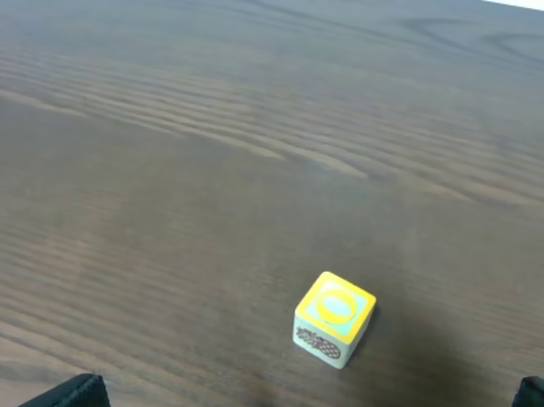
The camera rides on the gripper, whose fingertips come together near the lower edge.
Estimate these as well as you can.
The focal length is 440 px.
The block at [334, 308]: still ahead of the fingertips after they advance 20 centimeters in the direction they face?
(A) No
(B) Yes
(A) No

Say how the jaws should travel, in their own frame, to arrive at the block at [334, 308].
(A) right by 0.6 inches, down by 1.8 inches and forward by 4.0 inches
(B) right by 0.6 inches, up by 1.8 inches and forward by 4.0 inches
(A) right by 0.6 inches, down by 1.8 inches and forward by 4.0 inches

